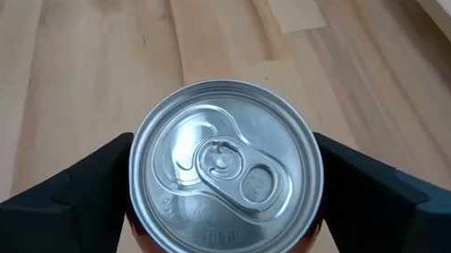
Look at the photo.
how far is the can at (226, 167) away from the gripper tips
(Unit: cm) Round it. 3cm
